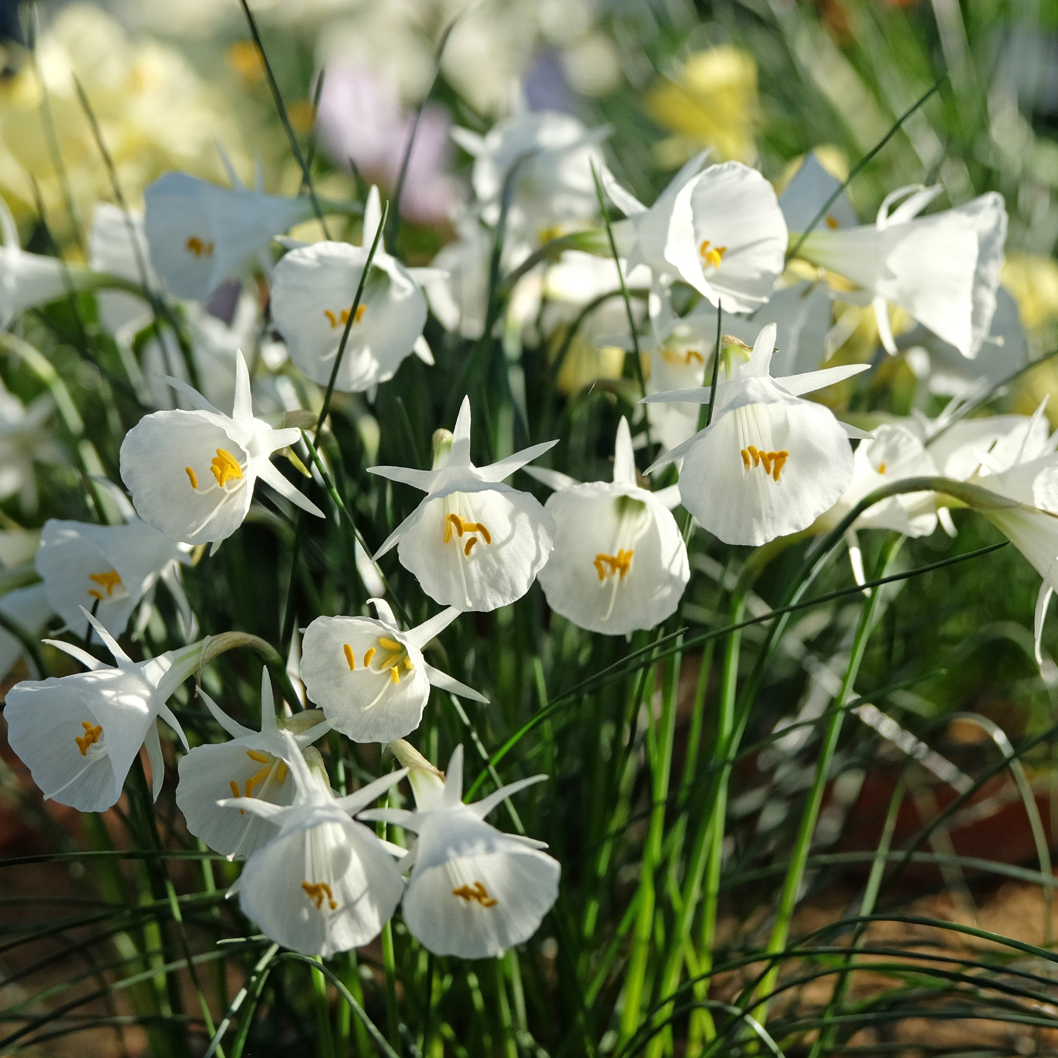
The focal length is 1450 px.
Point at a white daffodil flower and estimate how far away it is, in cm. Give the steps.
Location: (764, 451)
Edge pixels: (714, 533), (812, 372)
Apparent span = sqrt((812 - 714)**2 + (533 - 372)**2) = 188 px
True span ~ 3.6 cm
Depth = focal length * true span / apparent span = 1450 * 3.6 / 188 = 27.8 cm
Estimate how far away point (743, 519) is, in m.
0.276
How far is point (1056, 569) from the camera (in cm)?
28.8
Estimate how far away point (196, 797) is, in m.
0.276
